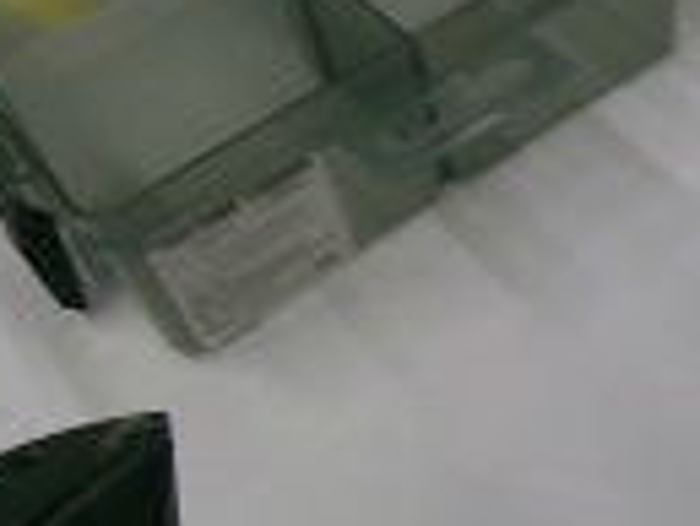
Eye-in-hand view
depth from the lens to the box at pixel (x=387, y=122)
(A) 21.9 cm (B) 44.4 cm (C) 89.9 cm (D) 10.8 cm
A
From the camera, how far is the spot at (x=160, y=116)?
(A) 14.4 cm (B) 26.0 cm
B
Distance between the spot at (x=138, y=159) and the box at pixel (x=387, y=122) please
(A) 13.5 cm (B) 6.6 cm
B
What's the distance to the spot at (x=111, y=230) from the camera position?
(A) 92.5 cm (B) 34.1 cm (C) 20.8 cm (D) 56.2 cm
C
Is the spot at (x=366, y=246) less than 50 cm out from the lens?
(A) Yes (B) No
A
